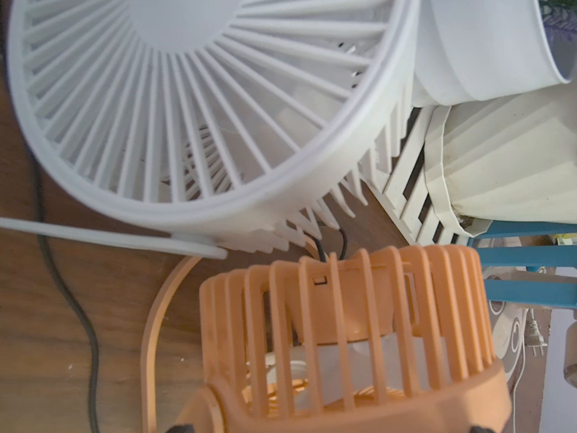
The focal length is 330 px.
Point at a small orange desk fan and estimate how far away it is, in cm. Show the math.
Pixel: (400, 337)
Endpoints: (196, 393), (494, 354)
Size in the image = sqrt((494 - 196)^2 + (393 - 354)^2) = 301 px
Real size ≈ 9.5 cm
Depth = focal length * real size / size in the image = 330 * 9.5 / 301 = 10.4 cm
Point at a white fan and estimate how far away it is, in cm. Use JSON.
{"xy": [213, 59], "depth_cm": 9.8}
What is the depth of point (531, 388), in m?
0.508
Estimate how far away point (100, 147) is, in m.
0.099
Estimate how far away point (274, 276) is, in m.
0.101
